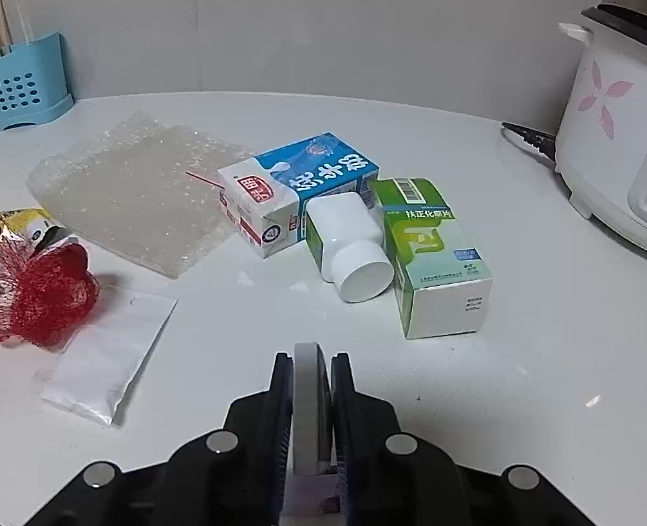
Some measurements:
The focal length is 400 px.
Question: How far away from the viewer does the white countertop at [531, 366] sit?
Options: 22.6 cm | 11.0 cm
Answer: 22.6 cm

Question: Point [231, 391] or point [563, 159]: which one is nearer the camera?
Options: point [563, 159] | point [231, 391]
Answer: point [231, 391]

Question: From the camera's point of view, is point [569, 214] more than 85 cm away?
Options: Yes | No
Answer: No

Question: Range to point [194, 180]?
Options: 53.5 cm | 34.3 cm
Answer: 34.3 cm

